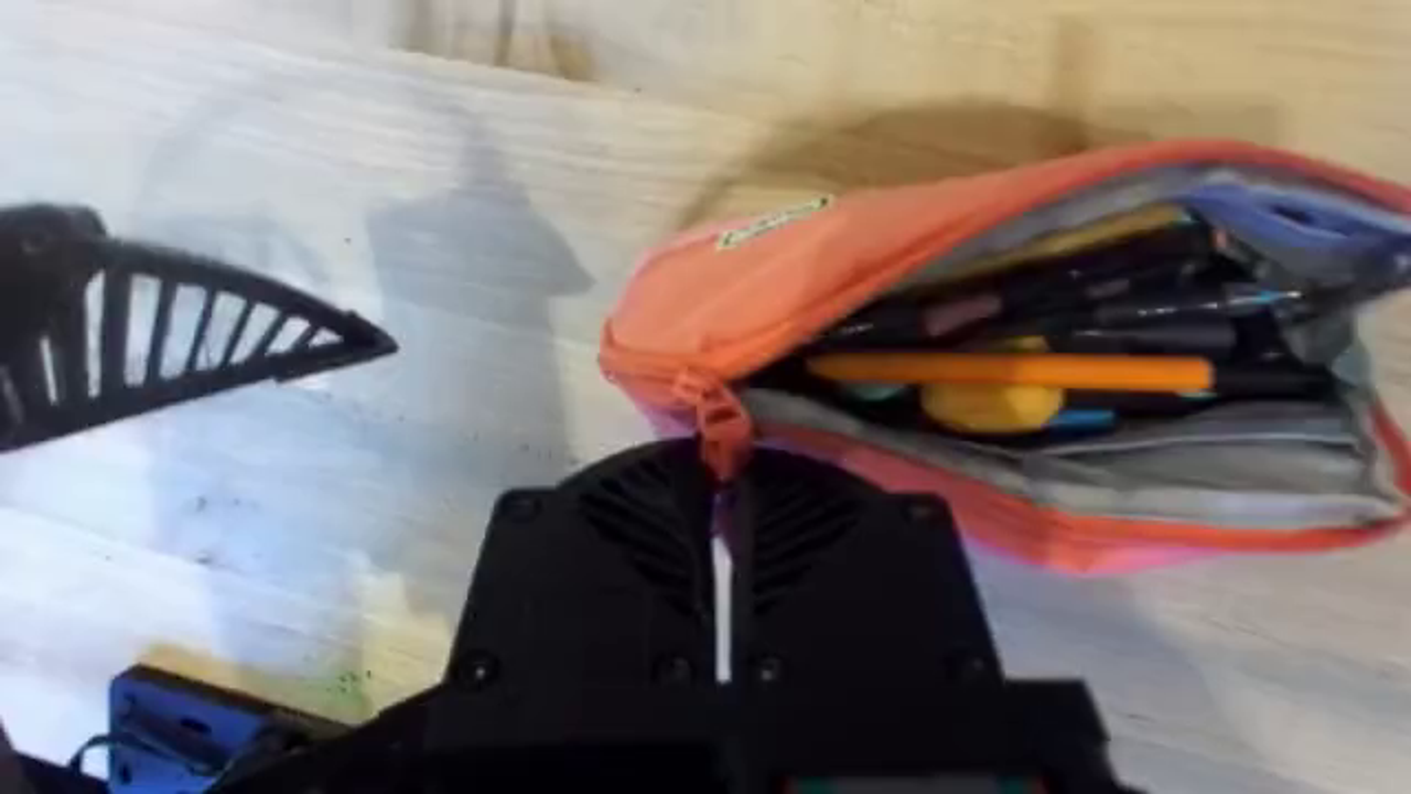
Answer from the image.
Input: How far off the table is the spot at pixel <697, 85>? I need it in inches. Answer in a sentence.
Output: It's 0.0 in up.
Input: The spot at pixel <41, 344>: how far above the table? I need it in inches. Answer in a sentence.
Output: Its height is 6.7 in.
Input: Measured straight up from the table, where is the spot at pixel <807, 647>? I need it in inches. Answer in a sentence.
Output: Its height is 8.0 in.
